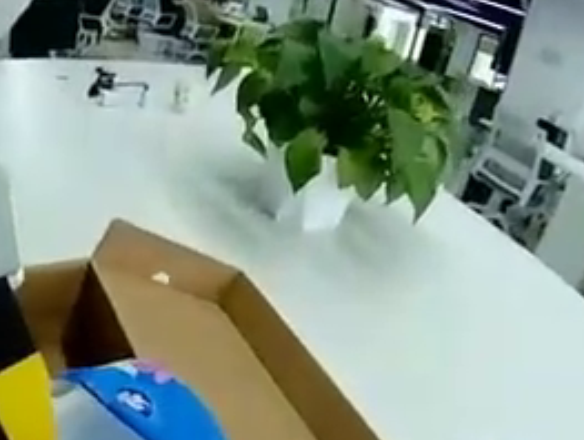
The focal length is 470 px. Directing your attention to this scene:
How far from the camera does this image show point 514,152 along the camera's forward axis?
3.02m

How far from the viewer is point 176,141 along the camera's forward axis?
0.90 m

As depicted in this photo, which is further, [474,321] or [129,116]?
[129,116]

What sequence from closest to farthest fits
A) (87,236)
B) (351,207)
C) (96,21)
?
1. (87,236)
2. (351,207)
3. (96,21)

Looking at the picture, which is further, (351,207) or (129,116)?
(129,116)

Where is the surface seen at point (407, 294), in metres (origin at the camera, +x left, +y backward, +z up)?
(-0.159, -0.618, -0.097)

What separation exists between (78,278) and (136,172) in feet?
1.36

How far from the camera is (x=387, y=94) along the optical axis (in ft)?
1.90

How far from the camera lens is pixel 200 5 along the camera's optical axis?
5.57 m

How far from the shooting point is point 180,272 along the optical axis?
41.1 centimetres

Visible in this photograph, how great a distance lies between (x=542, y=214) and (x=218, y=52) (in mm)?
3045

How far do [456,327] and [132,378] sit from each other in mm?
515

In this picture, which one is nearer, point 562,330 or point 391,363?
point 391,363

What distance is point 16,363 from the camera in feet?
0.32

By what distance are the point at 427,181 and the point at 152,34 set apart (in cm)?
544.9

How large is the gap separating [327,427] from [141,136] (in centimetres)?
71.0

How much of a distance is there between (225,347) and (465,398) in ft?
0.91

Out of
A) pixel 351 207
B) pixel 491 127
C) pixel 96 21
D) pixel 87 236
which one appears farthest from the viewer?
pixel 96 21

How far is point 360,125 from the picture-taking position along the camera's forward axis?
1.906ft

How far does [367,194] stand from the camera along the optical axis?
637 millimetres

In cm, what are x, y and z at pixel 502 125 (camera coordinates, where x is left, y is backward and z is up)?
(-152.9, -308.0, 69.4)

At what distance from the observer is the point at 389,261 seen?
0.69 meters

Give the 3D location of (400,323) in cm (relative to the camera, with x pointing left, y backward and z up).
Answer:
(-13.6, -55.4, -12.2)
